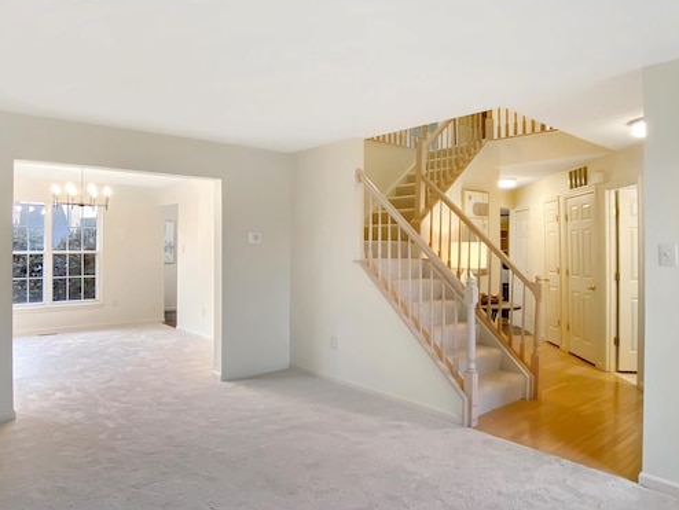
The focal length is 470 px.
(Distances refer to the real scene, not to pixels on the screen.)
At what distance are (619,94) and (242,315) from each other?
3823 millimetres

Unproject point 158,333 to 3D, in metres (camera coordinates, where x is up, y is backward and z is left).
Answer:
(-1.31, -7.68, 3.01)

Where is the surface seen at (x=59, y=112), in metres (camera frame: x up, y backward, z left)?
(1.12, -3.66, 2.21)

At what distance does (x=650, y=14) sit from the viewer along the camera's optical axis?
2227 mm

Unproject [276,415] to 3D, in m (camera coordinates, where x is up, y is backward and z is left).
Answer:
(-1.34, -3.88, 0.52)

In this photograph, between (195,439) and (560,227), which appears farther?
(560,227)

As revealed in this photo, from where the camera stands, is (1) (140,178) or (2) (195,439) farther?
(1) (140,178)

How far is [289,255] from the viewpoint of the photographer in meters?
5.45

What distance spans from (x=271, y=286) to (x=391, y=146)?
2.72 meters

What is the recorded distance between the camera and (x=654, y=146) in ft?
9.28

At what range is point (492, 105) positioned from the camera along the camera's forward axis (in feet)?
11.8

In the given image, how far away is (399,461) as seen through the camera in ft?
10.1

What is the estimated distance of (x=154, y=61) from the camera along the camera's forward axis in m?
2.69

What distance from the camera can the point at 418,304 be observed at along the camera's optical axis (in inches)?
178

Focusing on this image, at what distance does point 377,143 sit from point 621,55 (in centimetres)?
391

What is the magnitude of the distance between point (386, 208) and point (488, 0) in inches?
98.0

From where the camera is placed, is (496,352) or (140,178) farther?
(140,178)

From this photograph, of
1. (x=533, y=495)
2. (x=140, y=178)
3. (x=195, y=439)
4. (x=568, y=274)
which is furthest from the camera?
(x=140, y=178)

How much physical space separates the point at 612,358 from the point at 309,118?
4380 mm

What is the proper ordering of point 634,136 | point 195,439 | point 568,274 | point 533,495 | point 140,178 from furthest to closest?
point 140,178 → point 568,274 → point 634,136 → point 195,439 → point 533,495

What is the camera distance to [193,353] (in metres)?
6.18

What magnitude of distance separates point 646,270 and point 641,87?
48.0 inches

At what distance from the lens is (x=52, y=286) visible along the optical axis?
7.83m
